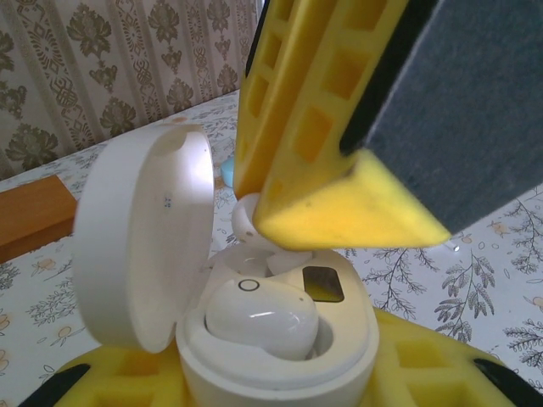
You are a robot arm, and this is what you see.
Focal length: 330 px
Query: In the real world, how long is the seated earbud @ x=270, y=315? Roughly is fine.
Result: 2 centimeters.
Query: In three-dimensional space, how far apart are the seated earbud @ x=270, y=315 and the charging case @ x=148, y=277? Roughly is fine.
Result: 2 centimeters.
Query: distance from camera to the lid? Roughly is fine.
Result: 5 centimeters.
